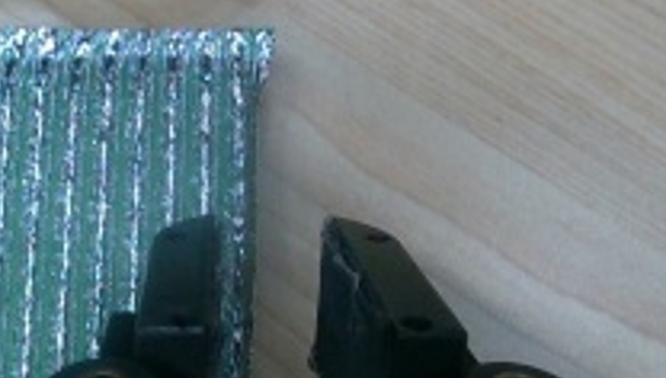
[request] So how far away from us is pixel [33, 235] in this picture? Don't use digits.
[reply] one hundred fifteen millimetres
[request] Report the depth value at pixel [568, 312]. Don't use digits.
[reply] one hundred forty-seven millimetres
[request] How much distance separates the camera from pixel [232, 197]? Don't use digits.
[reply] one hundred thirty-eight millimetres
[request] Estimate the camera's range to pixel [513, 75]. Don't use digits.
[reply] one hundred sixty millimetres
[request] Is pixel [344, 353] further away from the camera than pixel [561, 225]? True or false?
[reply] false
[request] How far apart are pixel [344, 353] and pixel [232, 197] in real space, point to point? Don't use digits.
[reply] fifty-six millimetres
